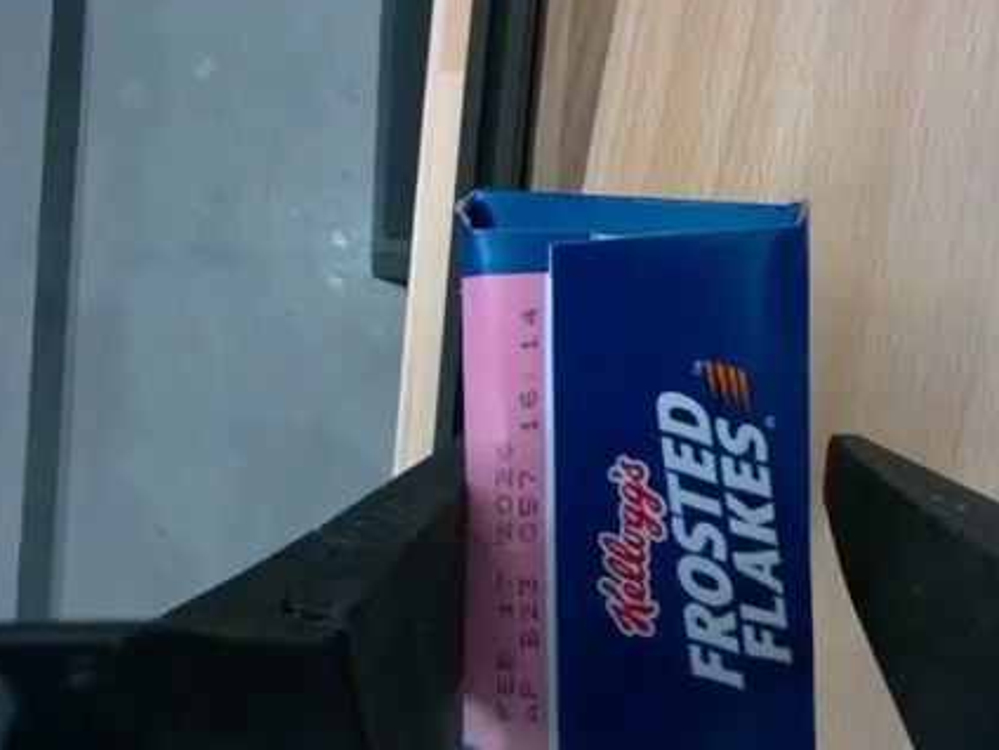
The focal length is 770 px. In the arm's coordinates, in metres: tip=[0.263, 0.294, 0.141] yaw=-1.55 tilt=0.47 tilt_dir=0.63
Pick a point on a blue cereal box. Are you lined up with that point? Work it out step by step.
Blue cereal box: pixel (630, 293)
Where the gripper would land: (663, 465)
Offset right in the picture: about 0.001 m
Offset up in the picture: about 0.023 m
Picture right, in the arm's axes = (cos(yaw), sin(yaw)) = (cos(-1.55), sin(-1.55)) = (0.021, -1.000)
Picture up, in the arm's axes = (-sin(yaw), cos(yaw)) = (1.000, 0.021)
Move = offset right * picture right + offset up * picture up = 0.001 * (0.021, -1.000) + 0.023 * (1.000, 0.021) = (0.023, -0.001) m
Goal = tip + move = (0.263, 0.294) + (0.023, -0.001) = (0.286, 0.293) m
Length of the move = sqrt(0.023^2 + (-0.001)^2) = 0.023 m
Lined up (within 0.02 m)? 0.023 >= 0.02, so no
